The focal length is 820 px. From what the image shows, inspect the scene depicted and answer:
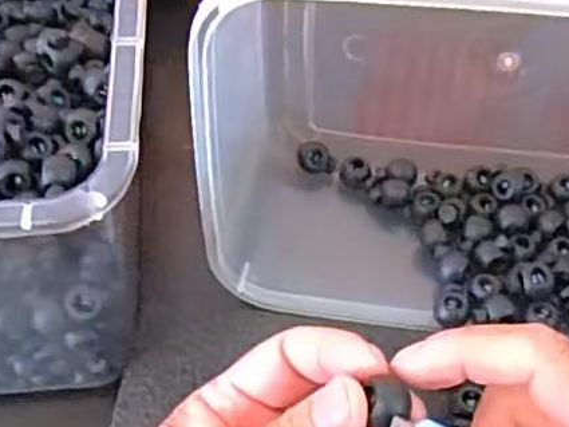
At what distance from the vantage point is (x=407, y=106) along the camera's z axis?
38.5 cm

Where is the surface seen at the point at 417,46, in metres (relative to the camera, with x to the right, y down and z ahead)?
(0.059, -0.074, 0.364)

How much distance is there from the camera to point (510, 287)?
1.138 feet

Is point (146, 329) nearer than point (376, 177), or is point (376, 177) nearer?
point (146, 329)

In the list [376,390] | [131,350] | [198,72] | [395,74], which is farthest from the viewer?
[395,74]

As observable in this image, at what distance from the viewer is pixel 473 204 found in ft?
1.28

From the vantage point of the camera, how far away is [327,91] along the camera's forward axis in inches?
15.21

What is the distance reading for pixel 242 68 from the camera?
0.34 meters

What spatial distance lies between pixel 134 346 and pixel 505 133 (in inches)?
7.73

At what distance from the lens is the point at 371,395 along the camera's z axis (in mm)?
226

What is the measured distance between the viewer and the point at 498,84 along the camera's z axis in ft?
1.21

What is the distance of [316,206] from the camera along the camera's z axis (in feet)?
1.36

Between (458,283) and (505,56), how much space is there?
0.333 feet

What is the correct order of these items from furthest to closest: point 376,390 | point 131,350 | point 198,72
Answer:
point 131,350
point 198,72
point 376,390

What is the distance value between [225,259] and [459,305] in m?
0.10

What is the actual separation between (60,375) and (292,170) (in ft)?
0.48

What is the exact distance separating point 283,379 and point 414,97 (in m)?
0.17

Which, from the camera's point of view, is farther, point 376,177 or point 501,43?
point 376,177

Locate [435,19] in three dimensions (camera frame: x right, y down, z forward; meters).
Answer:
(0.065, -0.084, 0.355)

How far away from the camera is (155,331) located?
346mm

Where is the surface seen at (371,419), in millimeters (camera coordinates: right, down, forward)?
(24, 56, 223)

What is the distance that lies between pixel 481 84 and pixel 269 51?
3.82 inches

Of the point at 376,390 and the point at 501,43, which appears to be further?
the point at 501,43
